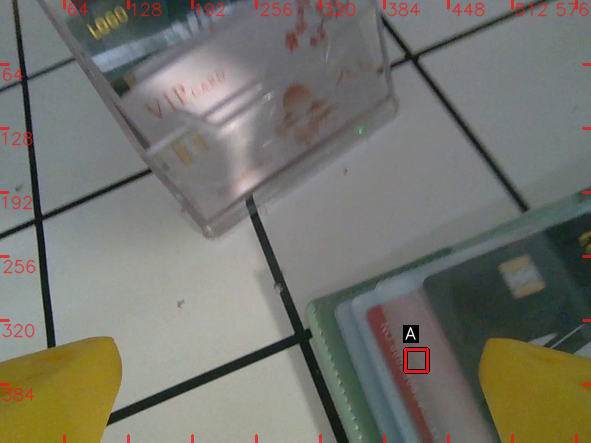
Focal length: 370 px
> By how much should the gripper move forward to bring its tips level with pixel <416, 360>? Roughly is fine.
17 millimeters
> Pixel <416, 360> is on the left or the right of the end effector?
Right
